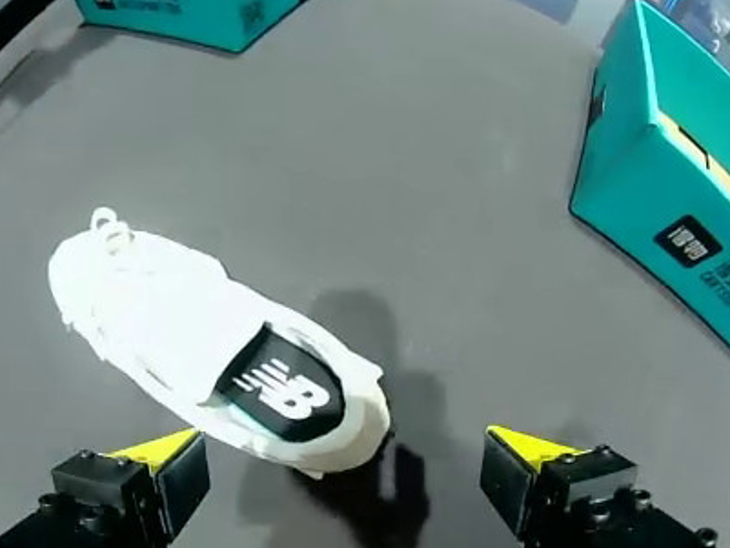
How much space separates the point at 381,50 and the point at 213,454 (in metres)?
0.442

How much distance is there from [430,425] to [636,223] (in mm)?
258

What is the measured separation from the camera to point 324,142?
345 mm

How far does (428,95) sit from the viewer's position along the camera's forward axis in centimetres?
37.5

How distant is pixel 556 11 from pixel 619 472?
2.249 feet

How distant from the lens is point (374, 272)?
30.6 centimetres

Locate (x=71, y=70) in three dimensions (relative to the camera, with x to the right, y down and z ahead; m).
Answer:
(-0.421, -0.310, 0.385)

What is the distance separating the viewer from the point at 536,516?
0.075 metres

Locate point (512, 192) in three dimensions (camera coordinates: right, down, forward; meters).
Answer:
(0.139, -0.078, 0.341)

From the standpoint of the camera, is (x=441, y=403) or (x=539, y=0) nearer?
(x=441, y=403)

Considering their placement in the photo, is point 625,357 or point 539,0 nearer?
point 625,357

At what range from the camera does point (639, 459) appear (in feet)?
0.860

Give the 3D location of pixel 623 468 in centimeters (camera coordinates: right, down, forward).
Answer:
(6.1, 4.4, 6.7)

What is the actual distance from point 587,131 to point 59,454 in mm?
634

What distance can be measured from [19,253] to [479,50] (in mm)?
585

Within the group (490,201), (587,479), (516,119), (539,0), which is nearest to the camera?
(587,479)

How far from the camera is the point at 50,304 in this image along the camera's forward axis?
0.276 metres

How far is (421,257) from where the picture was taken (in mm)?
313

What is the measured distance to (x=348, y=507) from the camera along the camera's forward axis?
0.804 ft

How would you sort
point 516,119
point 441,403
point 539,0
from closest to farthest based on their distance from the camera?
1. point 441,403
2. point 516,119
3. point 539,0

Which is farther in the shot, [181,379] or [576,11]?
[576,11]

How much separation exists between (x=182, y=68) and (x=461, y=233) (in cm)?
36.9

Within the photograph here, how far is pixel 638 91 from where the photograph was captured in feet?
0.805
